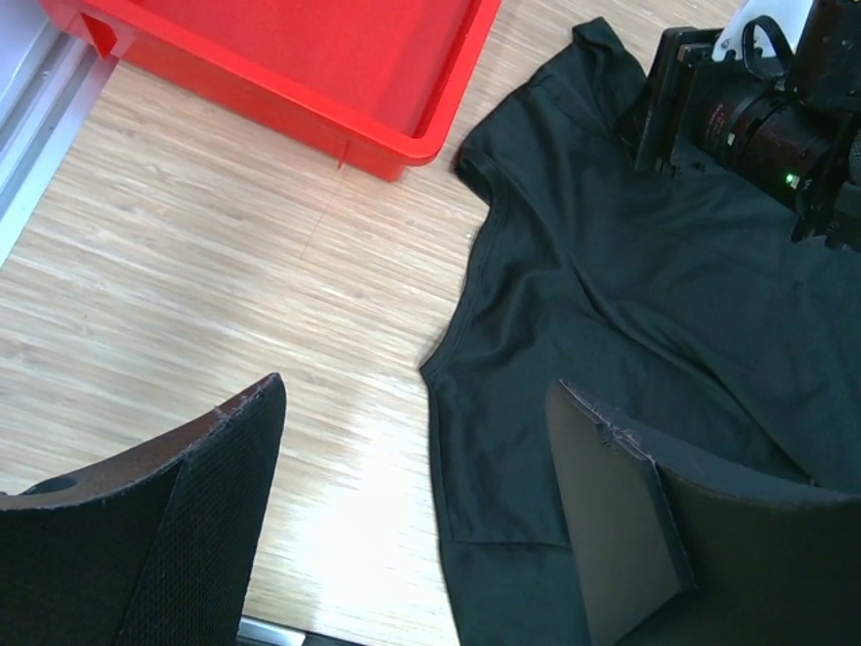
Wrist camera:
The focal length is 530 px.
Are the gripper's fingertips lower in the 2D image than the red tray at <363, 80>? Yes
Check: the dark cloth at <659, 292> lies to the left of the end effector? No
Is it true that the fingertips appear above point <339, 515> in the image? Yes
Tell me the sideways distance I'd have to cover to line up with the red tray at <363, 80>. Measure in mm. 47mm left
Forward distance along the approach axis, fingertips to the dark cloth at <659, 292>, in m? 0.224m
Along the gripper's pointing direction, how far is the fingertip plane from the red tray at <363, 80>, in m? 0.332m
